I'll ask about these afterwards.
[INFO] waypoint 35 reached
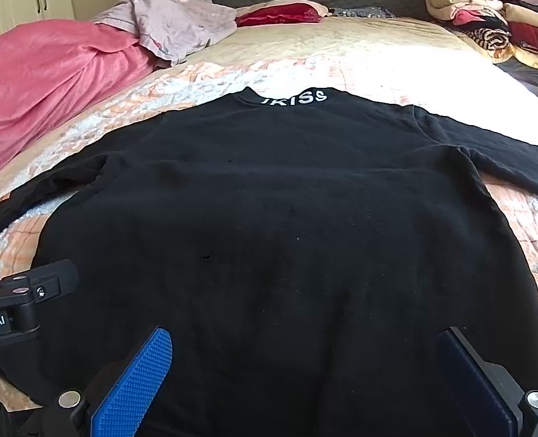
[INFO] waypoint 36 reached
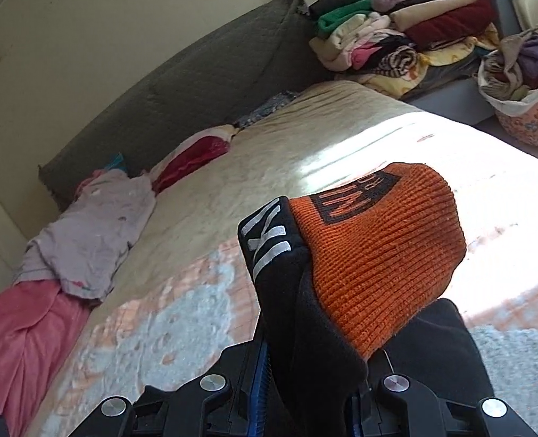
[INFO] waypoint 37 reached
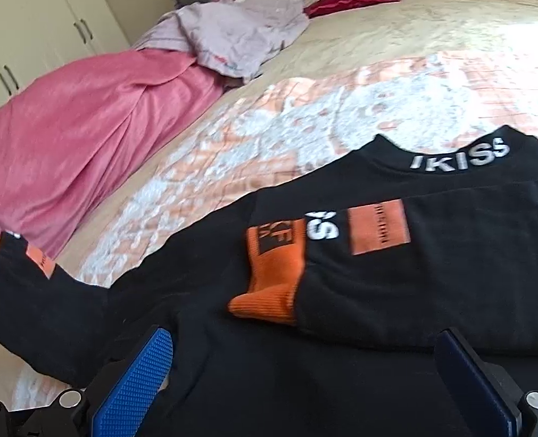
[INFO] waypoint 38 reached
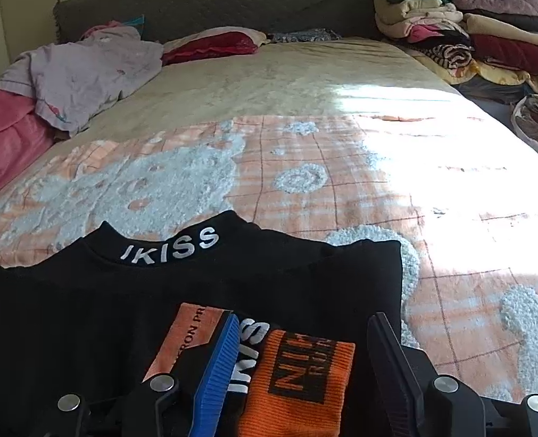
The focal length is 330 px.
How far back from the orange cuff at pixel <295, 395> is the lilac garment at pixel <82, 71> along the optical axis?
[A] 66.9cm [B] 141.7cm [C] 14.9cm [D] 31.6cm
A
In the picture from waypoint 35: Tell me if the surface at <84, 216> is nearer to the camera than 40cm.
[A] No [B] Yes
B
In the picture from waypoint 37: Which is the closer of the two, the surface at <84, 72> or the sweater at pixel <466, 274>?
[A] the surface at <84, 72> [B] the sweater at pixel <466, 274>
B
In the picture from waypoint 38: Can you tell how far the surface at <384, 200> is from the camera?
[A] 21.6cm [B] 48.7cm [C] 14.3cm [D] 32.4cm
D
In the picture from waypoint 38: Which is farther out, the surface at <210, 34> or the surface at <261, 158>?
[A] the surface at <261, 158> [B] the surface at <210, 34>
B
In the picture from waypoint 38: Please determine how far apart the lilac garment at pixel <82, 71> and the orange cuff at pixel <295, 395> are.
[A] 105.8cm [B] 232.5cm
A
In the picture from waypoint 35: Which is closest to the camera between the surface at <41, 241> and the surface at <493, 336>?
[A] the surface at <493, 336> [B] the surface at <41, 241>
A
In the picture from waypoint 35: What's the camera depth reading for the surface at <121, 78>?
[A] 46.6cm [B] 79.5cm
B
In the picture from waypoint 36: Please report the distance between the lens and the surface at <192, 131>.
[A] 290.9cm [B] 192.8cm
B
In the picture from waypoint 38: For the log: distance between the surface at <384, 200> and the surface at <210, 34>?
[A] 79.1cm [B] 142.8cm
B
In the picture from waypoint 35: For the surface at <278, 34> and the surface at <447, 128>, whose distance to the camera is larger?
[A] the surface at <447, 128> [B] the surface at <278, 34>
B
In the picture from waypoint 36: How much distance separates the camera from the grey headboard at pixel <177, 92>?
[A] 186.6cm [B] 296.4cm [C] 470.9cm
A
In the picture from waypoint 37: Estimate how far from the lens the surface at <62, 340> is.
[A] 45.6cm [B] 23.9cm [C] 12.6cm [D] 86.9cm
B
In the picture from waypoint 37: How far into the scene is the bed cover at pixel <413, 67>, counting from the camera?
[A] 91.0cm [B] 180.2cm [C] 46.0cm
C
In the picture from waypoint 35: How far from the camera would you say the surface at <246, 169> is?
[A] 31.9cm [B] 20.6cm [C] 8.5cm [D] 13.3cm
A
